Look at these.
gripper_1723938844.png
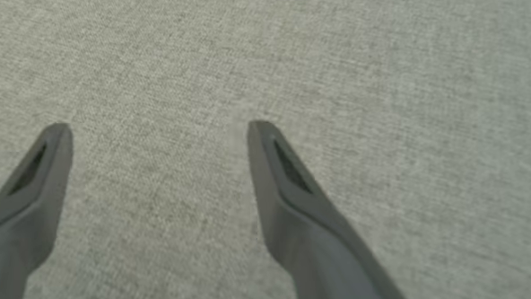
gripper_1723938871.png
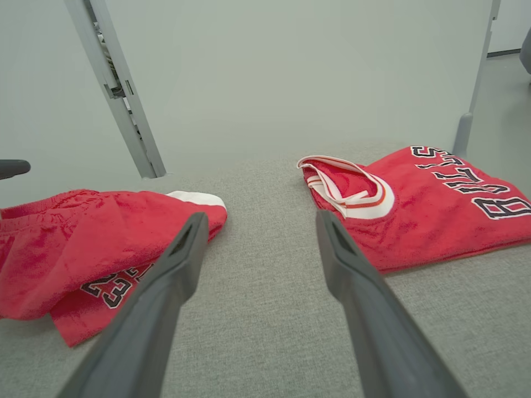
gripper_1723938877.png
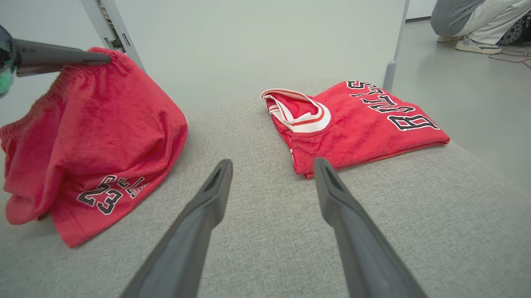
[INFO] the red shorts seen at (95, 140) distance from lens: 20.9 centimetres.
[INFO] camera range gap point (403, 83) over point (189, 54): 60.2 centimetres.
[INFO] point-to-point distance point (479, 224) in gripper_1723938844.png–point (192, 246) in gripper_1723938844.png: 7.0 centimetres.
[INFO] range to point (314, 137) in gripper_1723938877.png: 21.7 centimetres.
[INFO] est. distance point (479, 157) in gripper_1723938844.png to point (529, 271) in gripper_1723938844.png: 3.1 centimetres.
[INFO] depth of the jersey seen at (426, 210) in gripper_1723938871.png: 25.8 centimetres.
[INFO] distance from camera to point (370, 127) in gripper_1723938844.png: 14.0 centimetres.
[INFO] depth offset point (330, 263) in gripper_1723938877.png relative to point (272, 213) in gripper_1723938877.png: -3.6 centimetres.
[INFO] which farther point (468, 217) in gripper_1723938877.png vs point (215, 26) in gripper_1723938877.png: Point (215, 26) in gripper_1723938877.png.
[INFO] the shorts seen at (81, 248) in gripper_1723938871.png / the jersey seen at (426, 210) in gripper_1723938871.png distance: 30.5 centimetres.
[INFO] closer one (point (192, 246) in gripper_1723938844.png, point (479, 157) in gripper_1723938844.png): Point (192, 246) in gripper_1723938844.png.
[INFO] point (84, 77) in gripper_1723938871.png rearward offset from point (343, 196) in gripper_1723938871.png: 32.2 centimetres.
